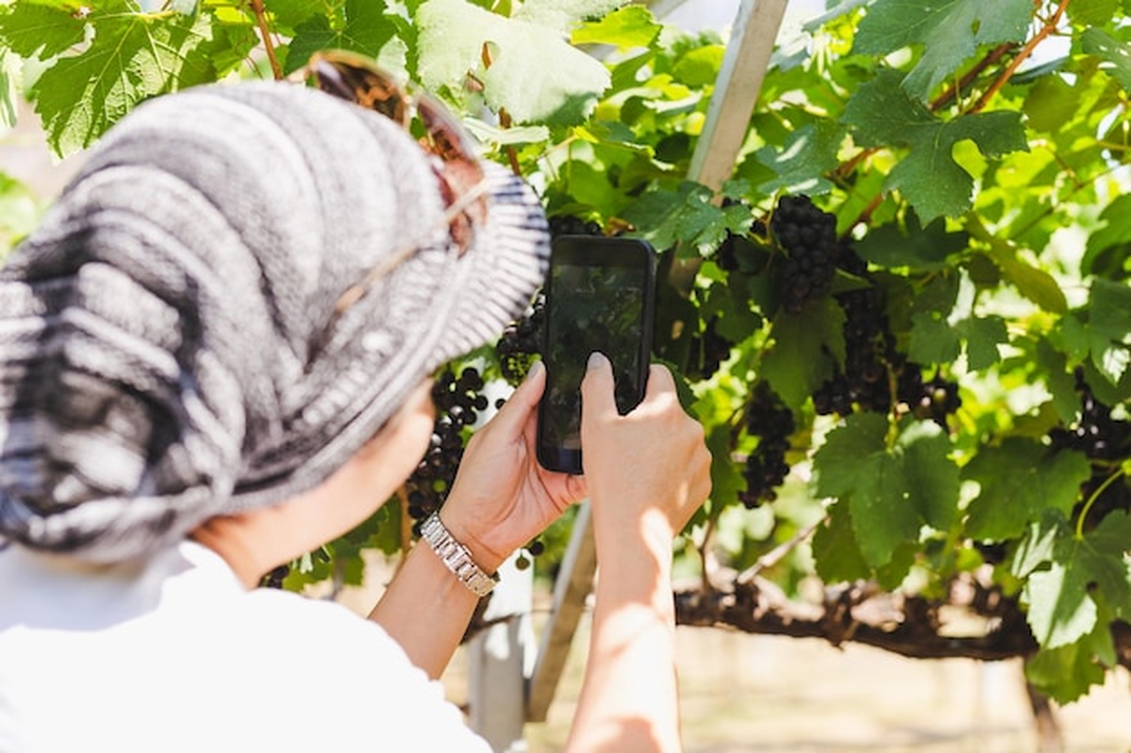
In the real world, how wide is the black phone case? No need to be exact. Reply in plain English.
69 millimetres wide.
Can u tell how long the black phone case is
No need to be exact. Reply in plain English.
close to 151 millimetres
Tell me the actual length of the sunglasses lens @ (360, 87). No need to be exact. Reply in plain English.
I'd say 54 millimetres.
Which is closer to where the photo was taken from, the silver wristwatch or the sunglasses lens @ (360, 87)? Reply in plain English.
That would be the sunglasses lens.
